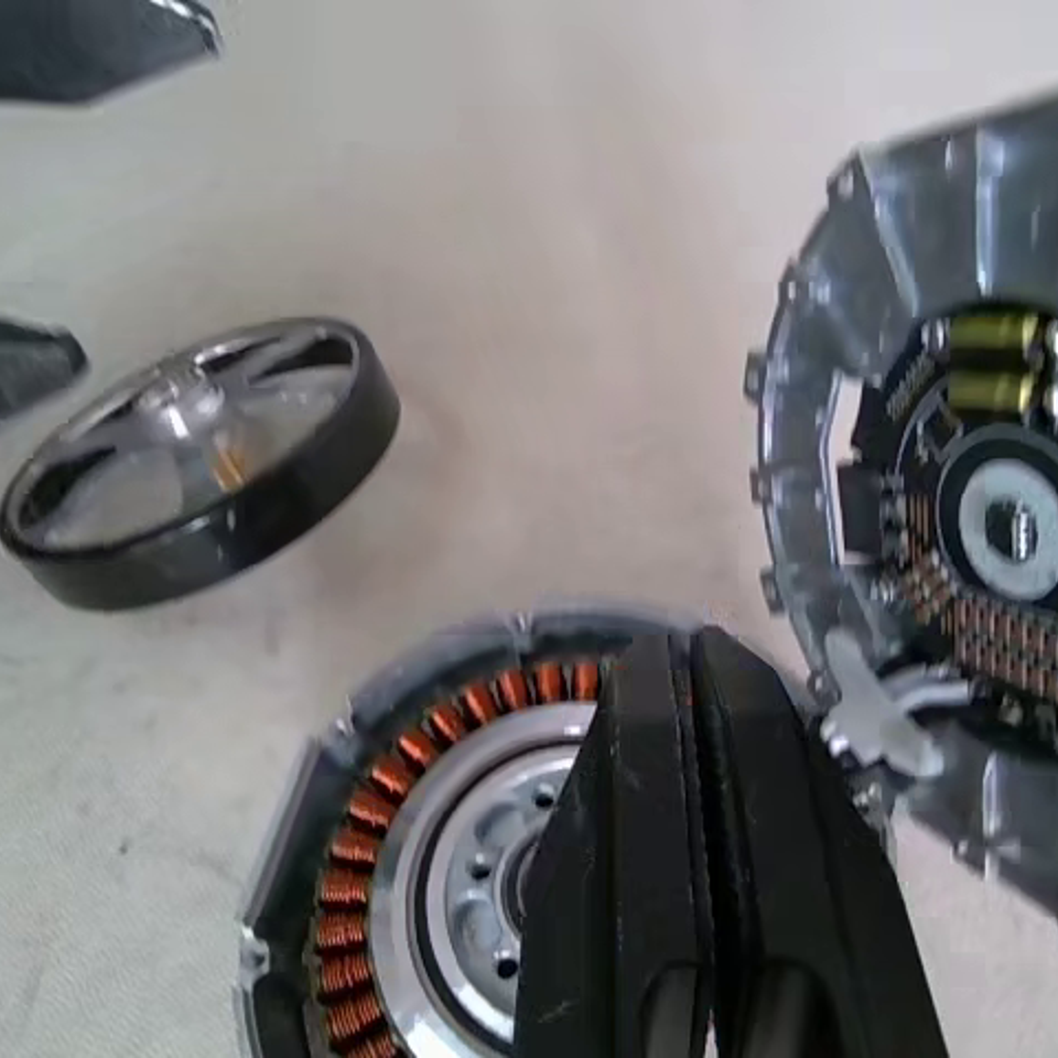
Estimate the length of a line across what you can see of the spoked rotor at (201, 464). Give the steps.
Physical size ≈ 7.7 cm
Opposite edges: (20, 561), (384, 368)
Size in the image = sqrt((384 - 20)^2 + (561 - 368)^2) = 412 px
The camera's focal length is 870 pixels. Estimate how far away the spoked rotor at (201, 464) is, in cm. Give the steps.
Depth = focal length * physical size / size in the image = 870 * 7.7 / 412 = 16.3 cm
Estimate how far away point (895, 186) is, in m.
0.09
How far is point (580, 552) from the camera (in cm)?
19.2
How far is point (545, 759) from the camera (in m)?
0.13
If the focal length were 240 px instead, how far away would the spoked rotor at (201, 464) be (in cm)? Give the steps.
Depth = focal length * physical size / size in the image = 240 * 7.7 / 412 = 4.5 cm
